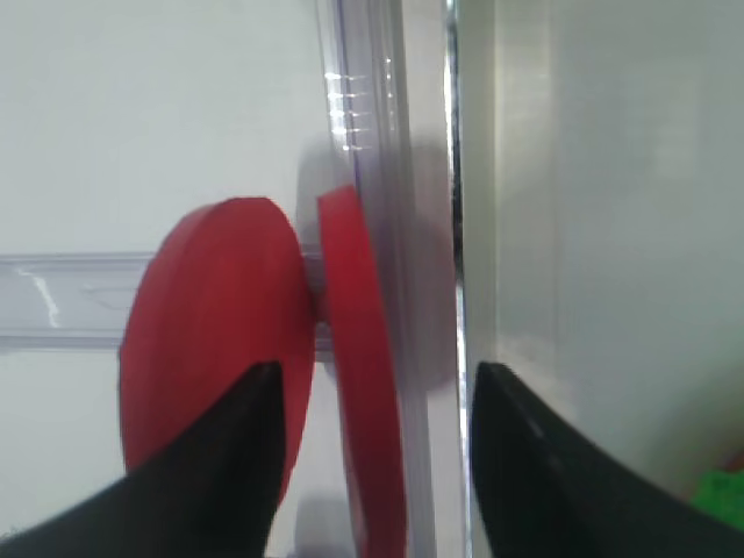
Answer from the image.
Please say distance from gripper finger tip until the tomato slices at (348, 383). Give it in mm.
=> Looks like 24 mm.
